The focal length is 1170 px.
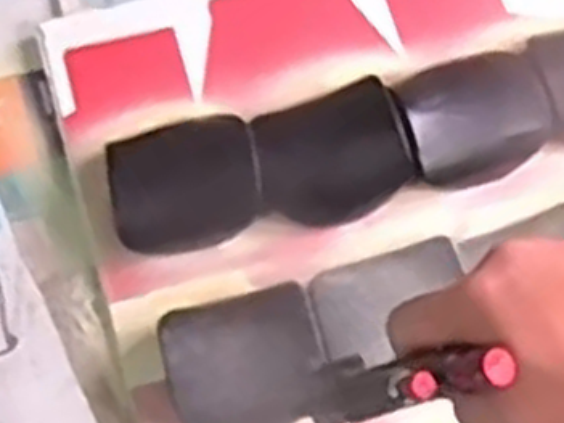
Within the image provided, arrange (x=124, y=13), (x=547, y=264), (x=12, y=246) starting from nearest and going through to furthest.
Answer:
(x=547, y=264)
(x=12, y=246)
(x=124, y=13)

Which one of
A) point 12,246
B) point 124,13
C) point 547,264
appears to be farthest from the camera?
point 124,13

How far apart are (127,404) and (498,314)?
11.71 inches

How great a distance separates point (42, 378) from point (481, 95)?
0.329 meters

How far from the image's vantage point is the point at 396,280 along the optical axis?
71.0 cm

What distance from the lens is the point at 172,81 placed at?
2.587 ft

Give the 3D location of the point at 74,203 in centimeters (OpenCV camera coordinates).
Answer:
(-13.5, -0.5, 75.4)

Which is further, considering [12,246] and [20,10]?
[20,10]

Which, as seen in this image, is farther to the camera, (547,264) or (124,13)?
(124,13)

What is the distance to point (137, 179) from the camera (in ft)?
2.357

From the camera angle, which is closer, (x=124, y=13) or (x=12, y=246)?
(x=12, y=246)

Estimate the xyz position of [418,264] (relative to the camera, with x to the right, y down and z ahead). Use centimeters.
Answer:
(8.2, 3.2, 71.8)

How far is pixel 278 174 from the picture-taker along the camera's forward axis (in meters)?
0.736

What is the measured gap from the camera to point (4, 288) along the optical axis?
2.361 ft

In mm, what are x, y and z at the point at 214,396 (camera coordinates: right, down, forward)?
(-39, 105, 666)

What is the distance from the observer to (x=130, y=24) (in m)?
0.803

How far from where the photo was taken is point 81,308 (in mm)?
727

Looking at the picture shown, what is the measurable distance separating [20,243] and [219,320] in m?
0.147

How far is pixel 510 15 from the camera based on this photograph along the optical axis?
0.834 metres

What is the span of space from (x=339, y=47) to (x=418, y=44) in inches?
2.17

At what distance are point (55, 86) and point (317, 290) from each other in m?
0.232

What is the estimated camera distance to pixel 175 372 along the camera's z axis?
66.8cm

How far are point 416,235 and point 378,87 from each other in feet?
0.321
